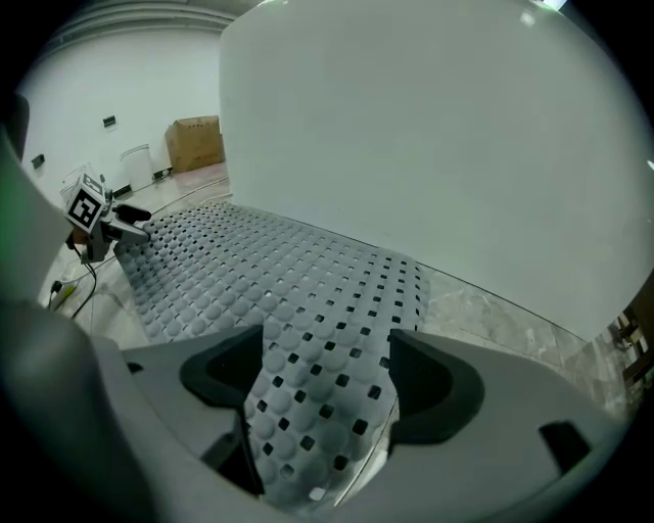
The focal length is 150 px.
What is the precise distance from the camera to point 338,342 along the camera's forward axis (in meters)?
0.157

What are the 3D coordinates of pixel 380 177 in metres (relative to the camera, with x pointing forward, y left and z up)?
(0.234, -0.089, 0.128)

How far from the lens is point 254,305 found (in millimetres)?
185

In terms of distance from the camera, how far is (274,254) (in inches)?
10.45

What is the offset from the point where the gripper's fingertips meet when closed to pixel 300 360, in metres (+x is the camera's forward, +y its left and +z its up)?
(0.034, 0.020, -0.058)

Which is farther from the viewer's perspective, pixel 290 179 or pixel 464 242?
pixel 290 179

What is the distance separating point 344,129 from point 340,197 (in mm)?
123

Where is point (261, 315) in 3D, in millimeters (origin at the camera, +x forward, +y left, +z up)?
(176, 83, -77)

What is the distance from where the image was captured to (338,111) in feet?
0.672

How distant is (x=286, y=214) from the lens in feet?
1.222

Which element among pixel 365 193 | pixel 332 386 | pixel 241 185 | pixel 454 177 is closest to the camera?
pixel 332 386

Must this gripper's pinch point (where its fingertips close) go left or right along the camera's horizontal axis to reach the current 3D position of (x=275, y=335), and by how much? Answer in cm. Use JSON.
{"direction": "left", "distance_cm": 5.2}

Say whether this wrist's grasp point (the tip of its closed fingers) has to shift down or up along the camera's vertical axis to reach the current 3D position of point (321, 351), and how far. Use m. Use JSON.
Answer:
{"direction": "down", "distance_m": 0.052}

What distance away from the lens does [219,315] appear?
16.6cm

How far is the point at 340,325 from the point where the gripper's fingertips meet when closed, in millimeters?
78

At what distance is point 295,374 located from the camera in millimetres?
128

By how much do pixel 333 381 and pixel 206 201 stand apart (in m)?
0.626

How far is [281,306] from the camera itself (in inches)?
7.42

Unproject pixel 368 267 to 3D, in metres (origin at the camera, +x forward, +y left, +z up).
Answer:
(0.257, -0.070, -0.023)

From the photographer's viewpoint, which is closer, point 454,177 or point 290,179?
point 454,177

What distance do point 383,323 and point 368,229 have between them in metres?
0.178

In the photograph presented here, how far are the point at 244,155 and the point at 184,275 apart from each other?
13.12 inches

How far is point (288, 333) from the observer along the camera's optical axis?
16.2 cm

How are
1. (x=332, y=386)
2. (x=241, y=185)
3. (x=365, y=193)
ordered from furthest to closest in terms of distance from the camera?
1. (x=241, y=185)
2. (x=365, y=193)
3. (x=332, y=386)

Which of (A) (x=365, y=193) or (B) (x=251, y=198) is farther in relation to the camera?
(B) (x=251, y=198)

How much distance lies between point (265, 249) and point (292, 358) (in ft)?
0.636

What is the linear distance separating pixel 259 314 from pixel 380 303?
0.526 ft
